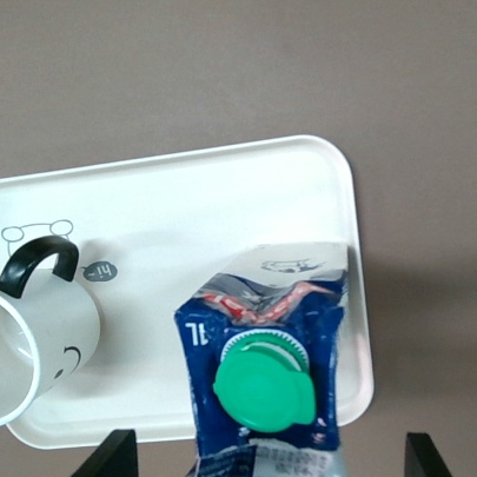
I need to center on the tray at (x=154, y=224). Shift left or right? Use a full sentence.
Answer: To center on the tray at (x=154, y=224), the arm must translate left.
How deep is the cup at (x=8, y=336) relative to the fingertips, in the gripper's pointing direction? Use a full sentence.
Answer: Moving straight along its axis, the tool tip reaches the level of the cup at (x=8, y=336) after 17 cm.
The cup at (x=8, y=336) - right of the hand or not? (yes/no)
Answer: No.
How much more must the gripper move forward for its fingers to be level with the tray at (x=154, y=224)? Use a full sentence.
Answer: In the pointing direction, the distance still to close between the jaws and the tray at (x=154, y=224) is 19 cm.
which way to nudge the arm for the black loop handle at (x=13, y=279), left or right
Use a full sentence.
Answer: To line up with the black loop handle at (x=13, y=279), the gripper must shift left.
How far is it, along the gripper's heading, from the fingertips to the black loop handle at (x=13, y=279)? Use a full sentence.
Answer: The fingertips would draw level with the black loop handle at (x=13, y=279) after a forward move of 11 cm.
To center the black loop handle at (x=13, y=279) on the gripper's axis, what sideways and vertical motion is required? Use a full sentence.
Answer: The alignment correction needed for the black loop handle at (x=13, y=279) in the end effector's frame is 16 cm left and 5 cm up.
